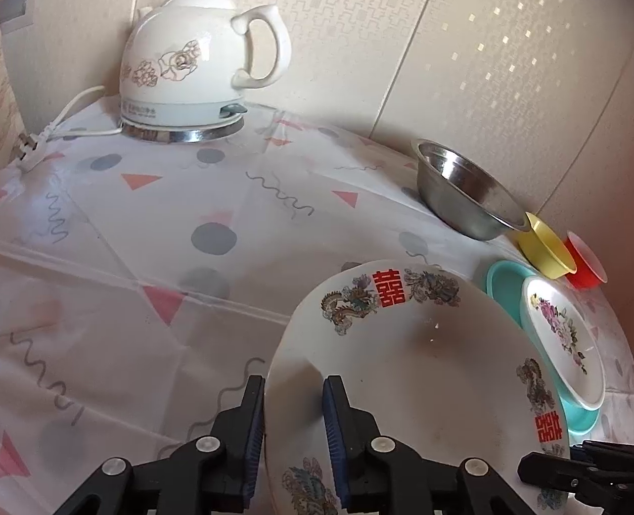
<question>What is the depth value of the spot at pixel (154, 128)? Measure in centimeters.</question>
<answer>Approximately 26.9 centimeters.</answer>
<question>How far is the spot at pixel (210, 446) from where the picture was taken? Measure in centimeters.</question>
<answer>Approximately 6.7 centimeters.</answer>
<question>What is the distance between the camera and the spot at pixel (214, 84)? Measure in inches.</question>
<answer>Approximately 10.3 inches.</answer>
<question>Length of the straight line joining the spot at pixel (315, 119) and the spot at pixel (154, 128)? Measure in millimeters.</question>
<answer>Approximately 245 millimeters.</answer>
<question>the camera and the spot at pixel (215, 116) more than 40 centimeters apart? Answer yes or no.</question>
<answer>No.</answer>
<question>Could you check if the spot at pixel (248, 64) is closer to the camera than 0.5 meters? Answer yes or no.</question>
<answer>Yes.</answer>
